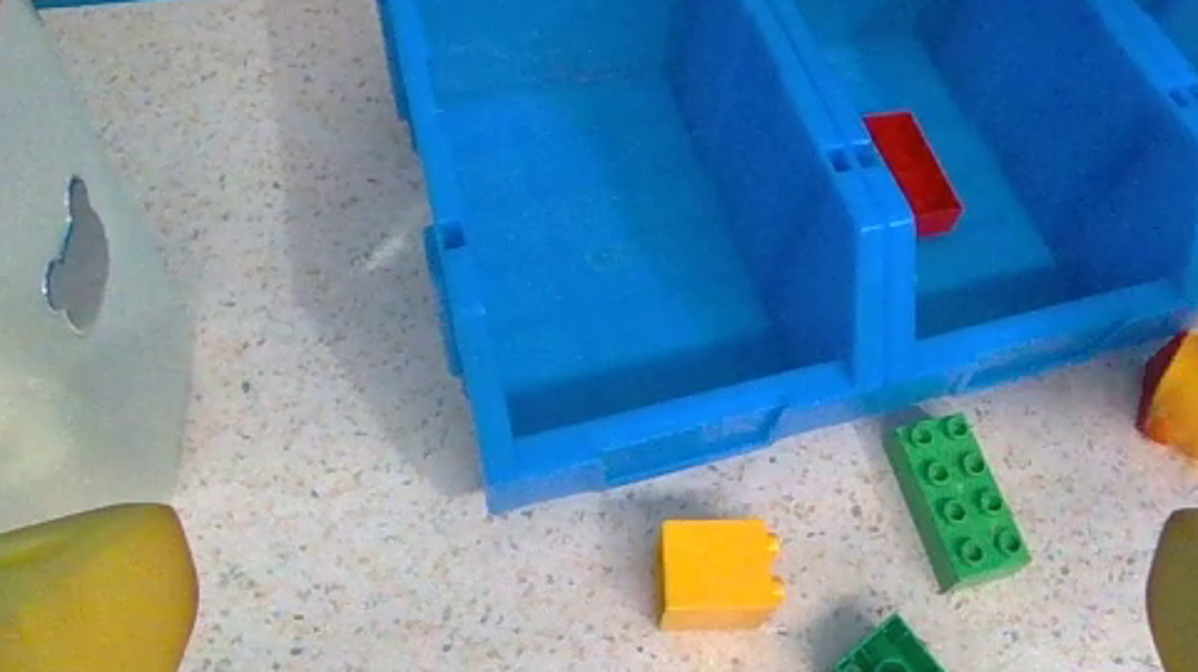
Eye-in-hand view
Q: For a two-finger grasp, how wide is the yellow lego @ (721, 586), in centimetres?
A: Something like 3.9 centimetres.
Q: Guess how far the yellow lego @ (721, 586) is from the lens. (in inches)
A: Approximately 13.5 inches.
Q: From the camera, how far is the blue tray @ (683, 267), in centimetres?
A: Somewhere near 45.2 centimetres.
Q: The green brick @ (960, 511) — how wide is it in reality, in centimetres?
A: 3.4 centimetres, roughly.
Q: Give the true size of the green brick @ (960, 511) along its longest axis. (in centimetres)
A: Probably 6.3 centimetres.
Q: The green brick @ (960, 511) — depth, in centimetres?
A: It's roughly 37.6 centimetres from the lens.
